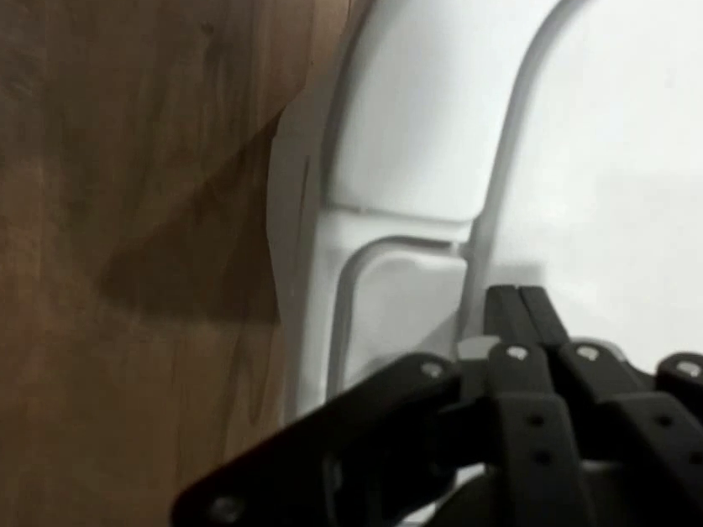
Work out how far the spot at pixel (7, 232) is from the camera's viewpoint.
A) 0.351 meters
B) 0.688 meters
B

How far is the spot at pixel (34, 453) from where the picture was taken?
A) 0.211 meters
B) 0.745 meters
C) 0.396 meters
B

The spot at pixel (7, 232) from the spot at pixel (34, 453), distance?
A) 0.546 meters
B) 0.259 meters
B

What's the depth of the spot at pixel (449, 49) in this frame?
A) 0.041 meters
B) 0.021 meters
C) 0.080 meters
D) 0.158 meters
D

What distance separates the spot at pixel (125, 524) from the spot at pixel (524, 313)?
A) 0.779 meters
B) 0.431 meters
A

